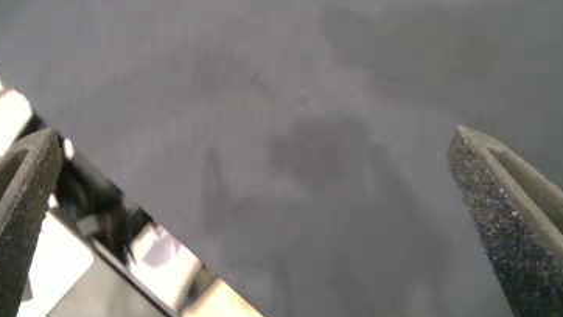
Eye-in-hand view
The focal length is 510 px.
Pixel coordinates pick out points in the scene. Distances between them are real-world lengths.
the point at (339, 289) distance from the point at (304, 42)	15.6 cm
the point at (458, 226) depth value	31.5 cm
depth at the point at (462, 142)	12.9 cm
